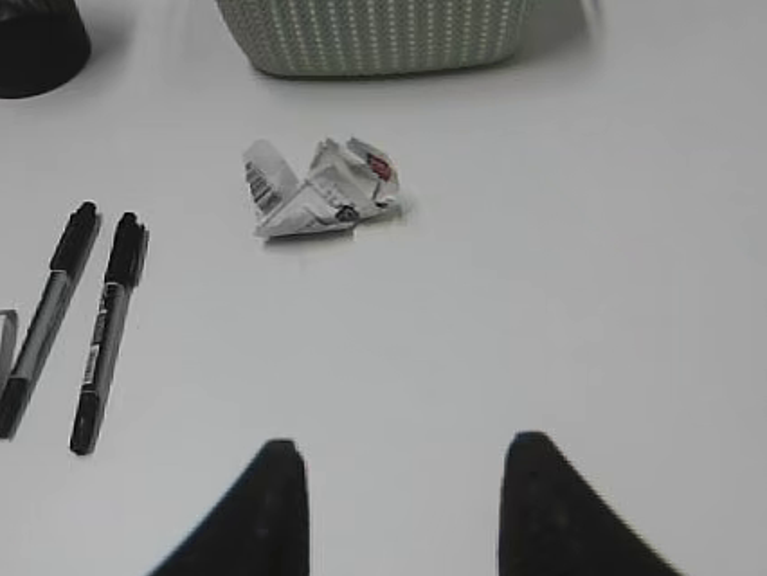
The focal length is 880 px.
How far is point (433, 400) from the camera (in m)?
0.383
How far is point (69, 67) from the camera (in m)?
0.527
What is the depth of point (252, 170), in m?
0.443
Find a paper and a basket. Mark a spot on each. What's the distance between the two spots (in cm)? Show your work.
Paper: at (350, 186), depth ≈ 43.8 cm
Basket: at (323, 0), depth ≈ 47.1 cm
Gap across the image ≈ 10.5 cm
Depth gap = 47.1 − 43.8 = 3.3 cm
Straight-line distance = √(gap across the image² + depth gap²) = √(10.5² + 3.3²) = 11.0 cm
